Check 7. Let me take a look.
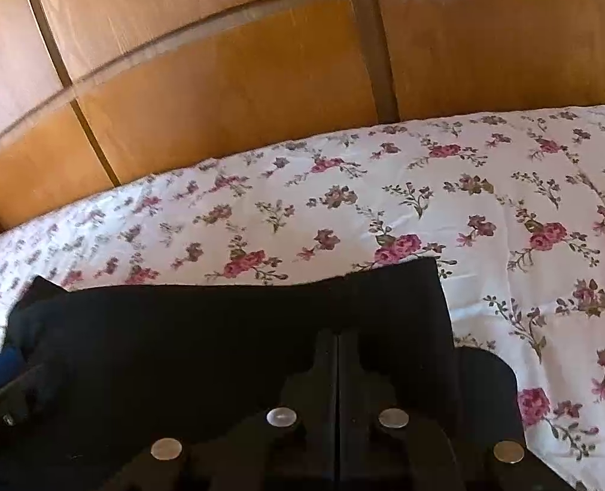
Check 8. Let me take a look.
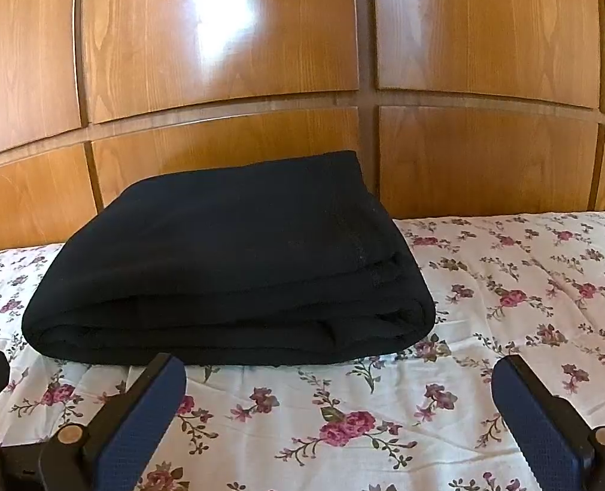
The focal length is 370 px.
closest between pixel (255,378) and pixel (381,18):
pixel (255,378)
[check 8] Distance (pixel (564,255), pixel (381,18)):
34.0 cm
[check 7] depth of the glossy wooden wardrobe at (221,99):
37.5 cm
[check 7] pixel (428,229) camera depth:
21.5 cm
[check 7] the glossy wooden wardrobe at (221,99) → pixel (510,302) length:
34.5 cm
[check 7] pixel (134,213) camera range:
34.1 cm
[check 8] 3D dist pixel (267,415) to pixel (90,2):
52.2 cm
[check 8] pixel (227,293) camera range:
20.2 cm
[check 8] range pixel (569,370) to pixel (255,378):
19.2 cm
